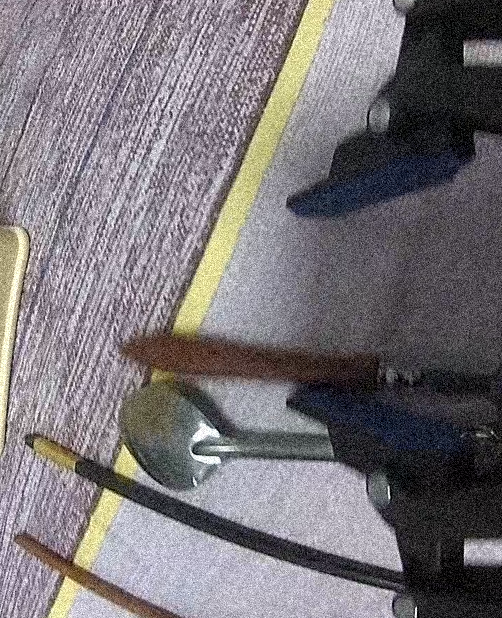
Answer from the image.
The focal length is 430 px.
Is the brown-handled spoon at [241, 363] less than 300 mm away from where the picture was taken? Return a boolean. true
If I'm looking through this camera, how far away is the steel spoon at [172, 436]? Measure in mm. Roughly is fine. 137
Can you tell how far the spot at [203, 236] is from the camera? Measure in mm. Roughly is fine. 153
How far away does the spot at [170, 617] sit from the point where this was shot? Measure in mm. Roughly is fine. 144
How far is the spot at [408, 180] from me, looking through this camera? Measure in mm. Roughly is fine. 86
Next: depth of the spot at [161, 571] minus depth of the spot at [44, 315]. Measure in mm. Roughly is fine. -42
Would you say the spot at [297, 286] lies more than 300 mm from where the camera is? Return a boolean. false
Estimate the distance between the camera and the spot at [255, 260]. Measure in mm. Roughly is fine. 143
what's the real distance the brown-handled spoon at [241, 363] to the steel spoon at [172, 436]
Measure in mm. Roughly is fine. 34
